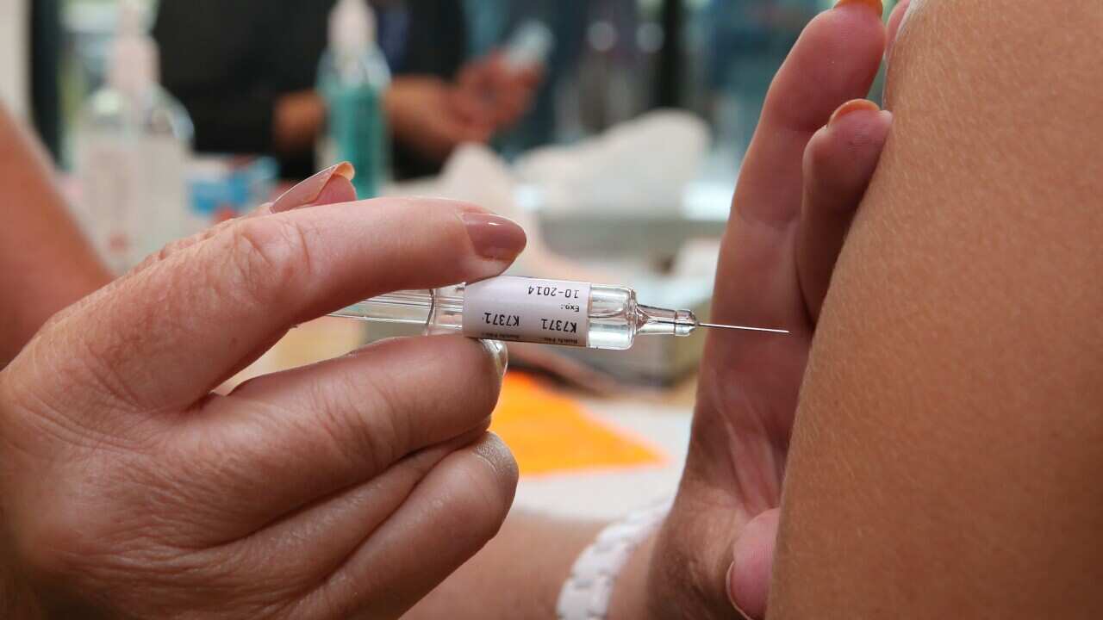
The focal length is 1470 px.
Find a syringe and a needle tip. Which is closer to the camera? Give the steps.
Syringe: pixel (534, 313), depth ≈ 24.8 cm
Needle tip: pixel (744, 328), depth ≈ 28.0 cm
Depths: 24.8 < 28.0
Closer: syringe
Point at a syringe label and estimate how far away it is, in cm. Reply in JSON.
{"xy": [528, 311], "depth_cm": 24.8}
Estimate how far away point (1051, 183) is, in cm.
20.7
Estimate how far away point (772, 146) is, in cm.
29.2
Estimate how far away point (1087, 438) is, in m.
0.202
